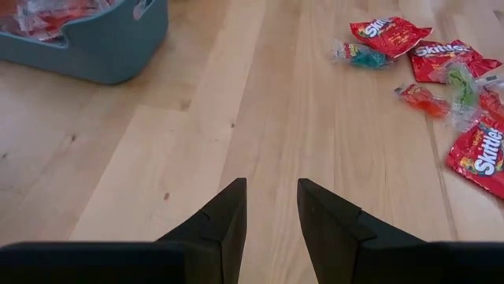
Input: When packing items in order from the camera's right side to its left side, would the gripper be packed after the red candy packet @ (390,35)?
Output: yes
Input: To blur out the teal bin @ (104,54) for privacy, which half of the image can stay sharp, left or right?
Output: right
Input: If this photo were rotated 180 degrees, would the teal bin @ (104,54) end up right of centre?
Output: yes
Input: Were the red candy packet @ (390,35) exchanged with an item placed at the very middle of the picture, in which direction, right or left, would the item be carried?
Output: right
